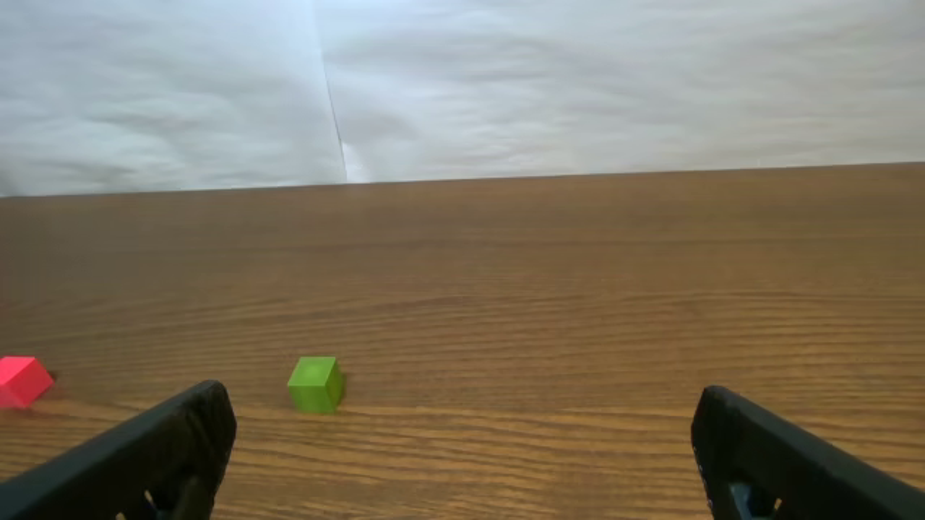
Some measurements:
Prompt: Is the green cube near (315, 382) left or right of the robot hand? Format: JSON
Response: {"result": "left"}

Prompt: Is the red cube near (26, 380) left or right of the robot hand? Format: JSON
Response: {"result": "left"}

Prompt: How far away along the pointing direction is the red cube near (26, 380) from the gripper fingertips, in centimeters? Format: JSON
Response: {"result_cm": 15.0}

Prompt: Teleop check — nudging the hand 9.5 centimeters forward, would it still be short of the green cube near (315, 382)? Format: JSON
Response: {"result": true}

